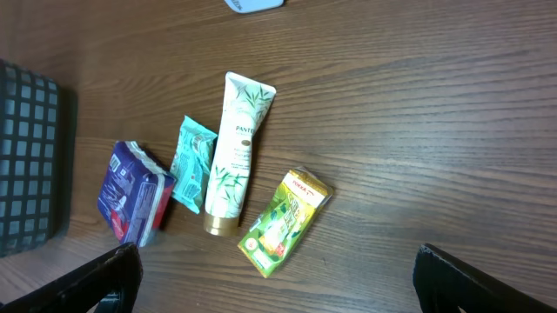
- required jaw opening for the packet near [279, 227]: 5.6 cm.
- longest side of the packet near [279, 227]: 13.2 cm.
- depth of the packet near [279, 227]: 33.9 cm.
